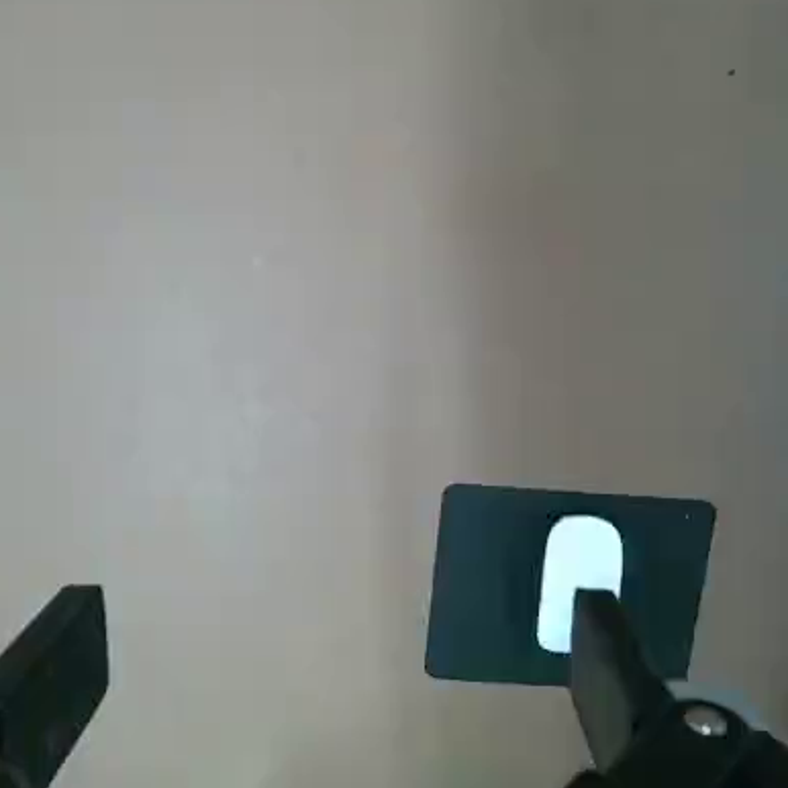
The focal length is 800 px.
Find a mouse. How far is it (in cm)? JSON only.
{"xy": [584, 546], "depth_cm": 59.0}
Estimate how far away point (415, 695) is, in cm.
62.3
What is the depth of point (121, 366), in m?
0.567
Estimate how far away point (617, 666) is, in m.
0.111
